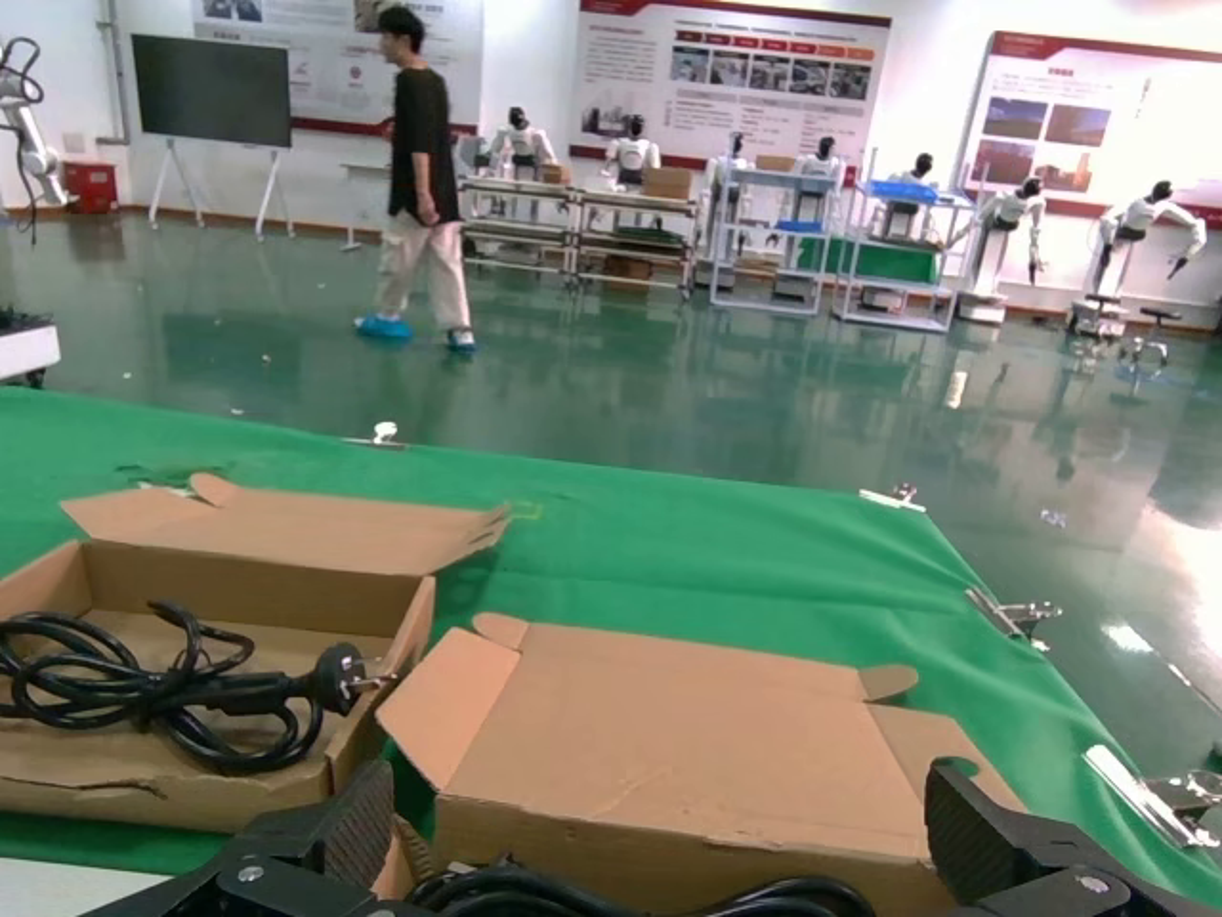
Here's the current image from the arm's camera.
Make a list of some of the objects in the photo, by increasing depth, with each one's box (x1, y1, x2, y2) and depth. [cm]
- open cardboard box: [376, 615, 1022, 917], 37.3 cm
- black power cable: [0, 602, 390, 774], 44.5 cm
- metal clamp: [1085, 745, 1222, 848], 45.4 cm
- open cardboard box: [0, 476, 508, 831], 50.8 cm
- metal clamp: [966, 586, 1064, 642], 65.5 cm
- white wall poster: [966, 32, 1222, 225], 597.6 cm
- black display screen: [132, 34, 292, 147], 604.4 cm
- metal rack: [575, 191, 699, 300], 613.3 cm
- red box: [65, 162, 118, 214], 616.9 cm
- white wall poster: [573, 0, 890, 168], 624.1 cm
- white wall poster: [193, 0, 483, 132], 628.0 cm
- metal rack: [460, 178, 580, 277], 630.7 cm
- metal rack: [832, 147, 976, 334], 640.1 cm

